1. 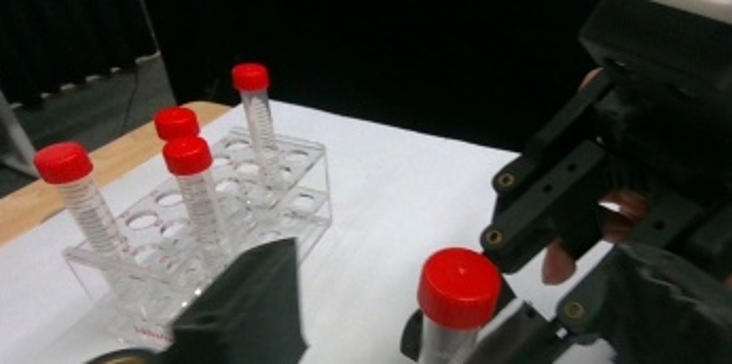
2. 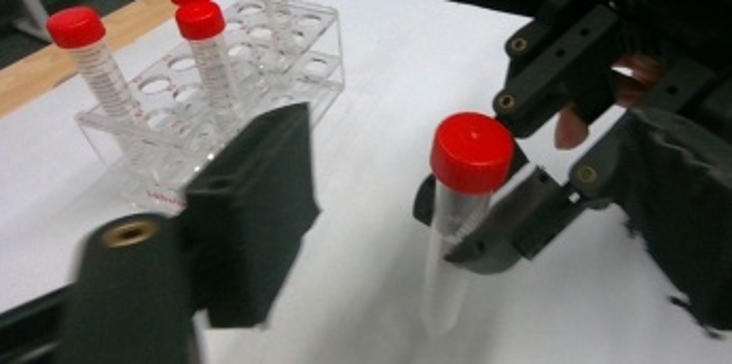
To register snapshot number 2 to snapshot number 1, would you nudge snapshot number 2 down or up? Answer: Down
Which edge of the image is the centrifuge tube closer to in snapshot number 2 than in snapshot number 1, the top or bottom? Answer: Top
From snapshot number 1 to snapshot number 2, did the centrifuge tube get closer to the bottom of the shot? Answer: No
